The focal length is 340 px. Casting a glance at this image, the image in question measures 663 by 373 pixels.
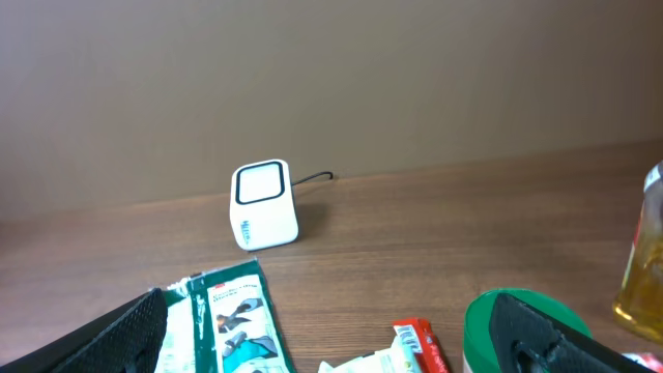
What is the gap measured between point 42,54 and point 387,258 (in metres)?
0.70

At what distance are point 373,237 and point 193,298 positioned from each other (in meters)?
0.23

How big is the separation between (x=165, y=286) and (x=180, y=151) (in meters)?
0.31

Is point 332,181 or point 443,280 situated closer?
point 443,280

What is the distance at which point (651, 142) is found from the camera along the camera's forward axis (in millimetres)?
544

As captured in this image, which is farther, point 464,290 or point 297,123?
point 297,123

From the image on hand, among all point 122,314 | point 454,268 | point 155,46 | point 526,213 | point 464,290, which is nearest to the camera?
point 122,314

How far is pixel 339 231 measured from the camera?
47.7 cm

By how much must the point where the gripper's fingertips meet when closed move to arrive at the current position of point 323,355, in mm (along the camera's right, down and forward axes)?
(-4, 118, 205)

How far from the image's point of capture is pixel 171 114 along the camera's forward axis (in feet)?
2.06

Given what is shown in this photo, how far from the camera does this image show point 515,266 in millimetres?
354

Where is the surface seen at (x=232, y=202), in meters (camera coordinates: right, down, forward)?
(-0.136, 0.024, 0.477)

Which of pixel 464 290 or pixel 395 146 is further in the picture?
pixel 395 146

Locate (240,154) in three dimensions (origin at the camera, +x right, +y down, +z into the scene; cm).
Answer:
(-16.9, -5.9, 65.0)

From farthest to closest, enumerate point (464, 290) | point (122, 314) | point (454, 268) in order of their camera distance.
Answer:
point (454, 268) → point (464, 290) → point (122, 314)

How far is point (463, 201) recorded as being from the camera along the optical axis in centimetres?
48.8

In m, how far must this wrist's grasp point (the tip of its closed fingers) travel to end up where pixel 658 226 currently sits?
0.27

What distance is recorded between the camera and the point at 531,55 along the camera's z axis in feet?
1.69

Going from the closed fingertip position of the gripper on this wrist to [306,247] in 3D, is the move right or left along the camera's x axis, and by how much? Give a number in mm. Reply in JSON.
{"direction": "left", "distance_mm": 30}

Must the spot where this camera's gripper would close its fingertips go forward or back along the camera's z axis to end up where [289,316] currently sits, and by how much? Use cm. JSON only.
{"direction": "forward", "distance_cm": 25.5}

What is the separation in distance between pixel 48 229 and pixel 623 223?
3.171 ft

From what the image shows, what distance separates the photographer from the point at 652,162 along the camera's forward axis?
0.49m

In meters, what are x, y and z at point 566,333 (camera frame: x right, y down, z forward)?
(0.049, 0.031, 0.069)

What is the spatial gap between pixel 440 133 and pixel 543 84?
0.563ft

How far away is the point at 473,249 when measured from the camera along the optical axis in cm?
39.0

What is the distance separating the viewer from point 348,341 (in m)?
0.31

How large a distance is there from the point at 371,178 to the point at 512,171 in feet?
0.76
